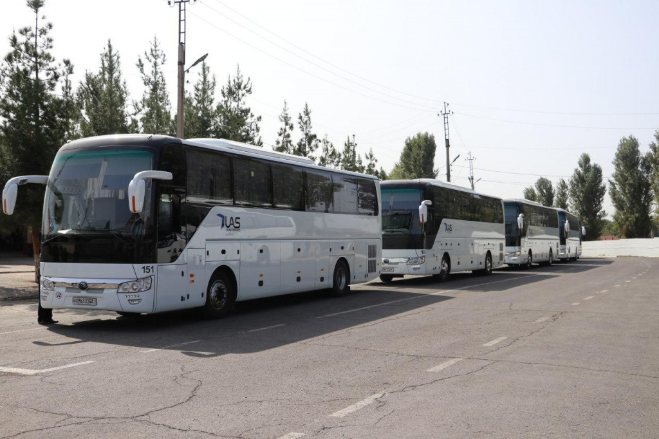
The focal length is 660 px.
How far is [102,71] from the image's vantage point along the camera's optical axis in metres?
26.7

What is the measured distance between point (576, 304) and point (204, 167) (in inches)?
387

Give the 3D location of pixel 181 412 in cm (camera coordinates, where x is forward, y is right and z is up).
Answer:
(606, -136, -177)

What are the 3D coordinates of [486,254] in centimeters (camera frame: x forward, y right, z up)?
(3028, 717, -161)

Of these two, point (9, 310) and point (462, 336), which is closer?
point (462, 336)

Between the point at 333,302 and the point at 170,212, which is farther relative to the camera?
the point at 333,302

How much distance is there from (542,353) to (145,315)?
859 cm

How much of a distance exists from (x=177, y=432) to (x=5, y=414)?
1.77m

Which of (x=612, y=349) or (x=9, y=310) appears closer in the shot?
(x=612, y=349)

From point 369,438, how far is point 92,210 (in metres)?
7.98

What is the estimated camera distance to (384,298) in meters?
18.3

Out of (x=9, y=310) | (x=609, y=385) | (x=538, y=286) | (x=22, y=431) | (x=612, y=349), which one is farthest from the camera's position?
(x=538, y=286)

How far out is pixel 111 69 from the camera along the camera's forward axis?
87.6 ft

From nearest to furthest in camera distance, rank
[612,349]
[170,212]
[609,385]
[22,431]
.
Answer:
[22,431] → [609,385] → [612,349] → [170,212]

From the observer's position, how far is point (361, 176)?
20156 millimetres

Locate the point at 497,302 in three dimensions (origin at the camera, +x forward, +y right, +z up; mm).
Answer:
(17078, 4328, -2135)

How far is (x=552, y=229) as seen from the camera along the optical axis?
150 feet

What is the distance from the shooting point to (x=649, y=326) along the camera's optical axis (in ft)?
40.1

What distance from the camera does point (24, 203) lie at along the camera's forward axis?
2011cm

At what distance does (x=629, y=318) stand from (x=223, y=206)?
857 cm

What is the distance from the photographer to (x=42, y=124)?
20781mm

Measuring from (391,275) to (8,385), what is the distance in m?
18.3

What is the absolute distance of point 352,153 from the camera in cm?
4875
